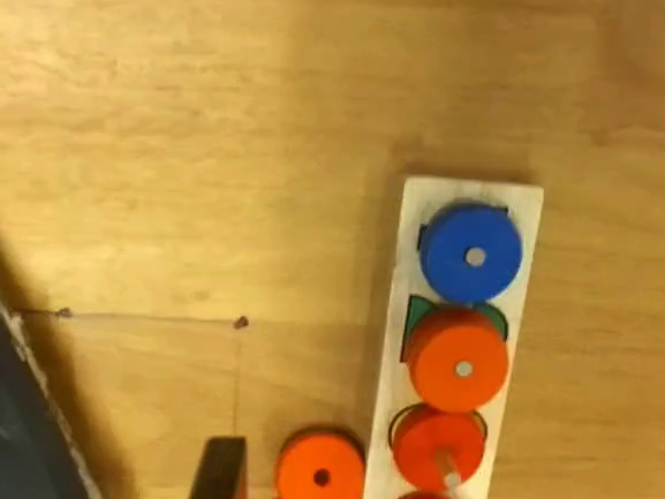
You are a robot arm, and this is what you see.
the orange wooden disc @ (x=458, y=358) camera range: 0.31 metres
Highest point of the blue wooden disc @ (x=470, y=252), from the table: 0.02 metres
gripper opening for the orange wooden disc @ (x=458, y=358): 0.04 metres
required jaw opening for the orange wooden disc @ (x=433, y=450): 0.04 metres
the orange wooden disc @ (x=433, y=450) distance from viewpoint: 0.34 metres
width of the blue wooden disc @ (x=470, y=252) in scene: 0.04 metres
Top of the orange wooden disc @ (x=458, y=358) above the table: 0.03 metres
